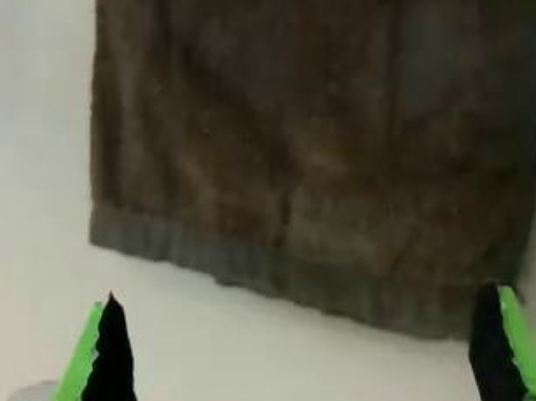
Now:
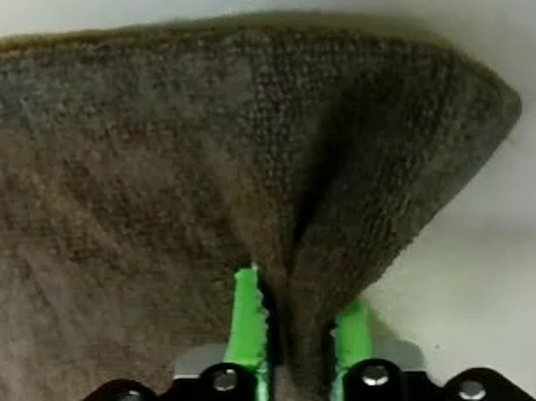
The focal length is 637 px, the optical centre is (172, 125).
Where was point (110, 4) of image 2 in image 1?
out of view
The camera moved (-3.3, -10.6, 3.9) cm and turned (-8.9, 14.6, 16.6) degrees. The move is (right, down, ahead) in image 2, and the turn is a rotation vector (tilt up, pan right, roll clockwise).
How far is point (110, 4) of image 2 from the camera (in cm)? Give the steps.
Match in image 1: out of view, so can't triangulate
Depth by eye ≈ 13.7 cm
